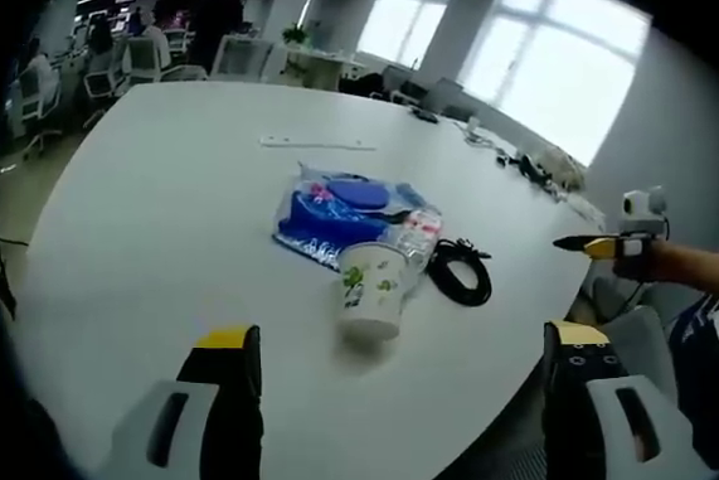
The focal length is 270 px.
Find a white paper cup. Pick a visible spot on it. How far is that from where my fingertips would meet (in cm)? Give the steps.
Where the fingertips would meet: at (389, 317), depth ≈ 12.4 cm
White paper cup: at (372, 266), depth ≈ 24.4 cm
Forward = object depth - fingertip depth = 24.4 - 12.4 = 12.0 cm
Right of the fingertips ≈ -1.8 cm
Down from the fingertips ≈ -0.3 cm
Total distance = √(forward² + right² + down²) = √(12.0² + (-1.8)² + (-0.3)²) = 12.1 cm
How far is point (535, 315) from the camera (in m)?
0.36
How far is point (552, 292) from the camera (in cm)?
43.0
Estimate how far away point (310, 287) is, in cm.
27.0
